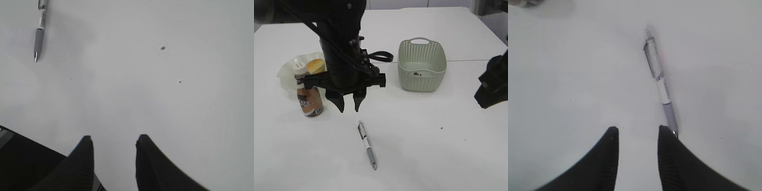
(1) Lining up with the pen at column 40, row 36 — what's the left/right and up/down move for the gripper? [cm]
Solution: To face the pen at column 40, row 36 head-on, the hand should translate 11.7cm left and 1.5cm up.
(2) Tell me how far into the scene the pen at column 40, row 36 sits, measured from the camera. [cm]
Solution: In this image, the depth of the pen at column 40, row 36 is roughly 35.9cm.
